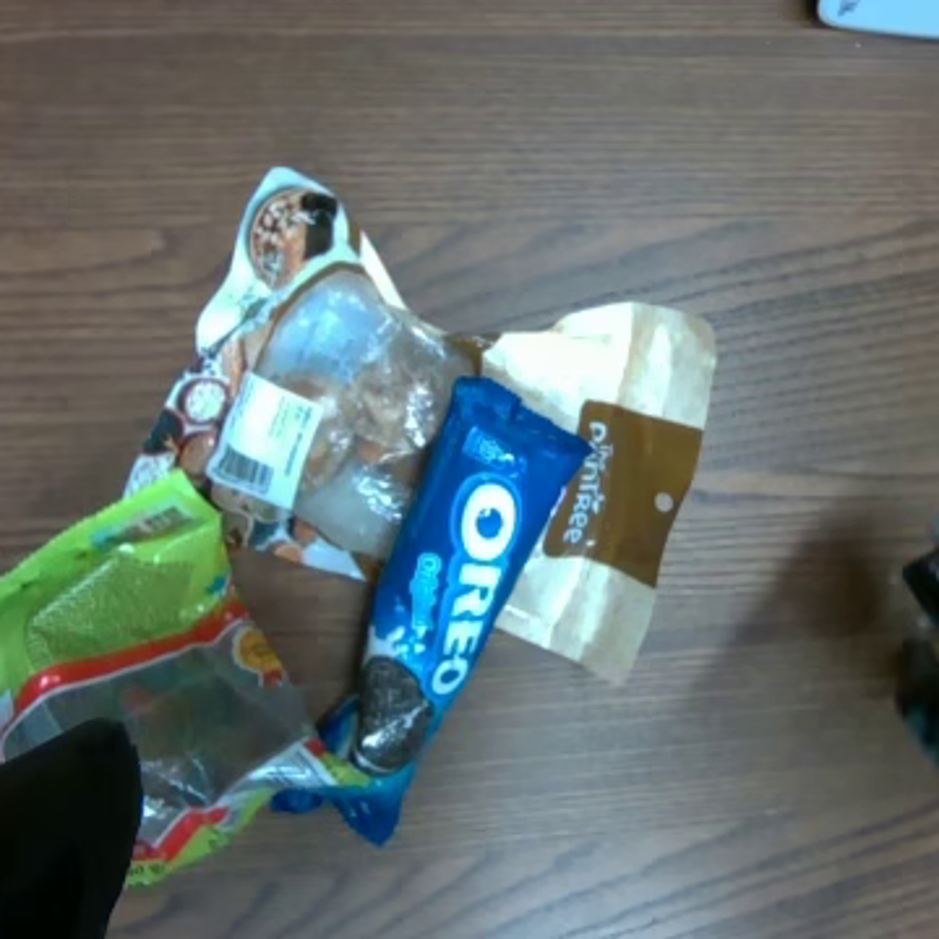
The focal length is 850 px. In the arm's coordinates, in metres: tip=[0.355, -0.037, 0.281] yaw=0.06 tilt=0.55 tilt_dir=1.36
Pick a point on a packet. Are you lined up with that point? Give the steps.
Packet: pixel (303, 405)
Spot straight below the gripper: (471, 603)
Error right in the image: about -0.066 m
Error up in the image: about 0.076 m
Image right, in the arm's axes = (cos(yaw), sin(yaw)) = (cos(0.06), sin(0.06)) = (0.998, 0.060)
Image up, in the arm's axes = (-sin(yaw), cos(yaw)) = (-0.060, 0.998)
Move = error right * image right + error up * image up = -0.066 * (0.998, 0.060) + 0.076 * (-0.060, 0.998) = (-0.070, 0.072) m
Target = tip + move = (0.355, -0.037) + (-0.070, 0.072) = (0.285, 0.035) m
Distance to move = sqrt((-0.070)^2 + 0.072^2) = 0.100 m
Lined up (within 0.02 m)? 0.100 >= 0.02, so no
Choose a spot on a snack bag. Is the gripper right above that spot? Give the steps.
Snack bag: pixel (108, 635)
Spot straight below the gripper: (471, 603)
Error right in the image: about -0.132 m
Error up in the image: about -0.012 m
Image right, in the arm's axes = (cos(yaw), sin(yaw)) = (cos(0.06), sin(0.06)) = (0.998, 0.060)
Image up, in the arm's axes = (-sin(yaw), cos(yaw)) = (-0.060, 0.998)
Move = error right * image right + error up * image up = -0.132 * (0.998, 0.060) + (-0.012) * (-0.060, 0.998) = (-0.131, -0.020) m
Target = tip + move = (0.355, -0.037) + (-0.131, -0.020) = (0.224, -0.057) m
Distance to move = sqrt((-0.131)^2 + (-0.020)^2) = 0.133 m
Lined up (within 0.02 m)? 0.133 >= 0.02, so no
